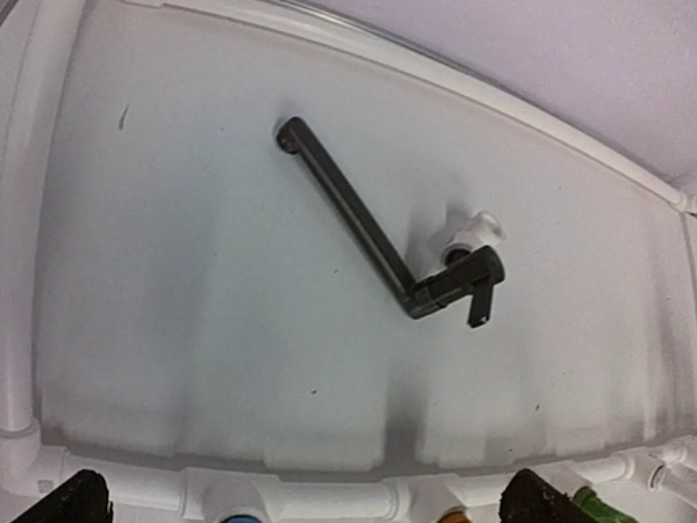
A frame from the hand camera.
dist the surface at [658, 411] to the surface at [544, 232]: 31 centimeters
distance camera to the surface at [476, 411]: 38 centimeters
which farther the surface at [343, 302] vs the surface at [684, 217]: The surface at [684, 217]
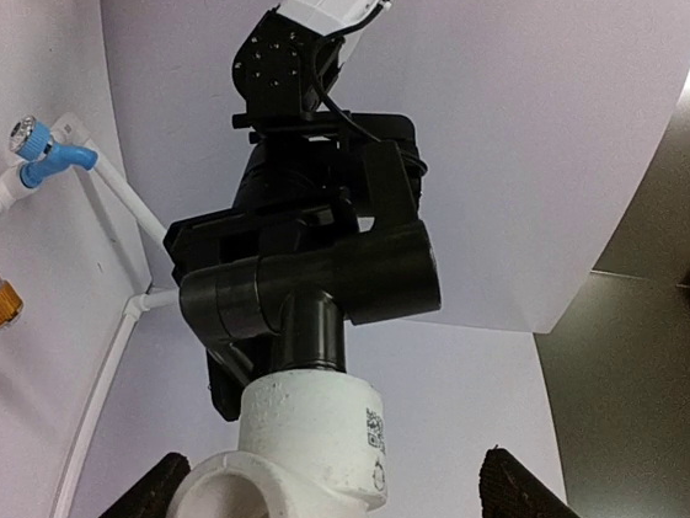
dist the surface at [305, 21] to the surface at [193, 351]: 74 centimeters
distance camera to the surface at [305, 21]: 25 centimeters
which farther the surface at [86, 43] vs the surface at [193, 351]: The surface at [193, 351]
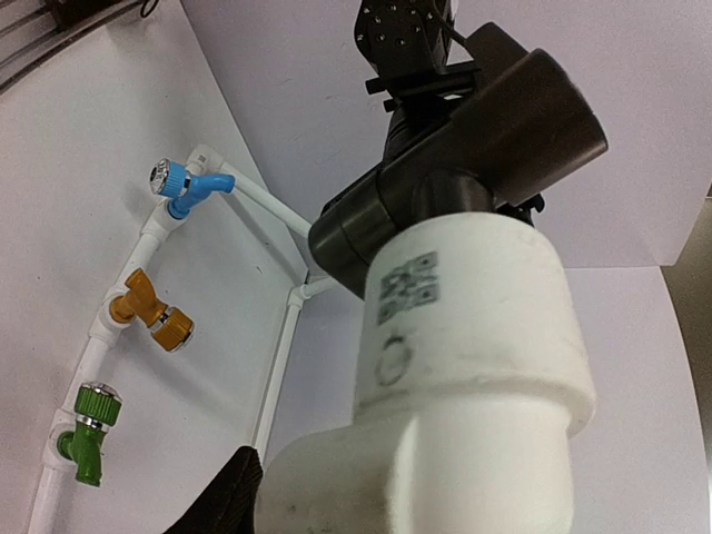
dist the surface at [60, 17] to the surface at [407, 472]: 48 centimeters
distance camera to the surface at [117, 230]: 40 centimeters
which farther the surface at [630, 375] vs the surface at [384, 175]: The surface at [630, 375]
